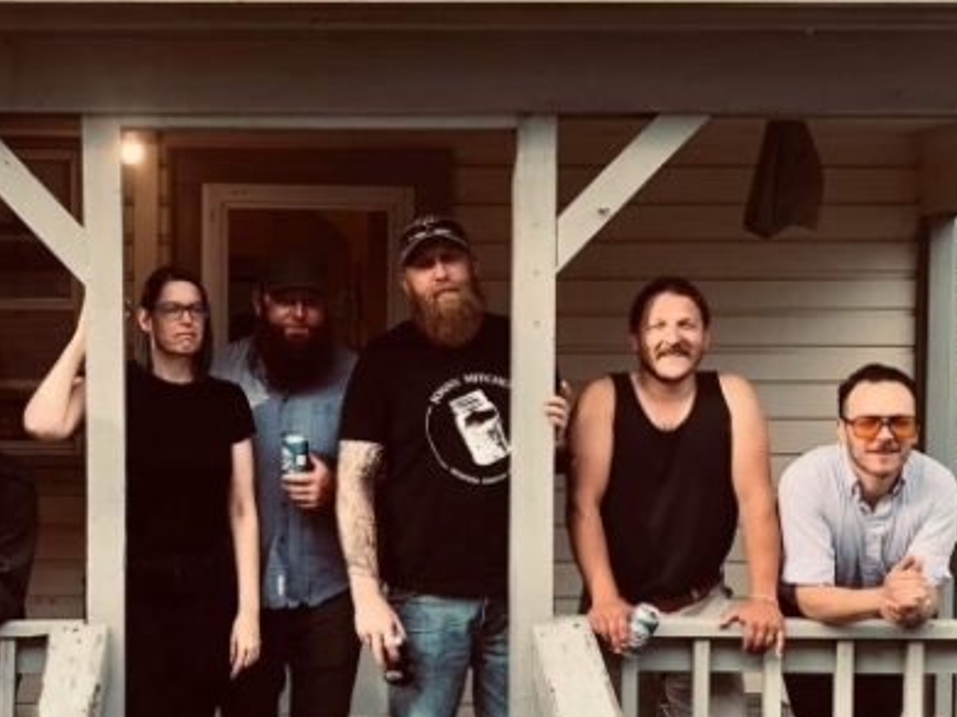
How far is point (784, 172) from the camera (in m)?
5.559
